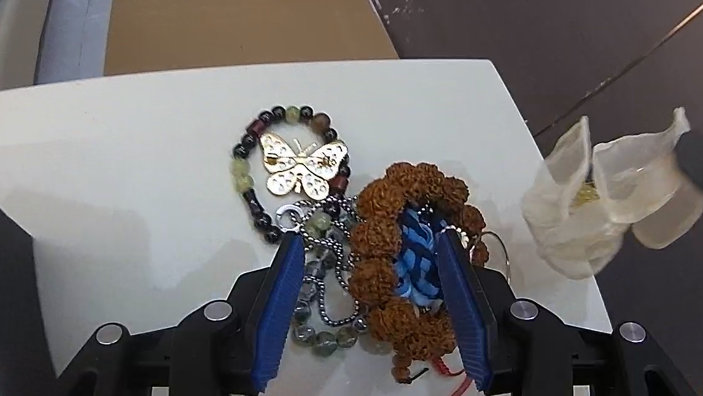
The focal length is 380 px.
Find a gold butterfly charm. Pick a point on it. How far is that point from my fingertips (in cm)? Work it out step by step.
Where the fingertips would meet: pixel (368, 243), depth ≈ 13.1 cm
Gold butterfly charm: pixel (291, 170), depth ≈ 17.9 cm
Ahead = object depth - fingertip depth = 17.9 - 13.1 = 4.8 cm
Right of the fingertips ≈ -3.7 cm
Down from the fingertips ≈ -2.2 cm
Distance = √(ahead² + right² + down²) = √(4.8² + (-3.7)² + (-2.2)²) = 6.4 cm
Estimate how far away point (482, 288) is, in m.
0.081
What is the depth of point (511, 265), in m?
0.213
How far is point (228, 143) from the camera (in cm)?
17.2
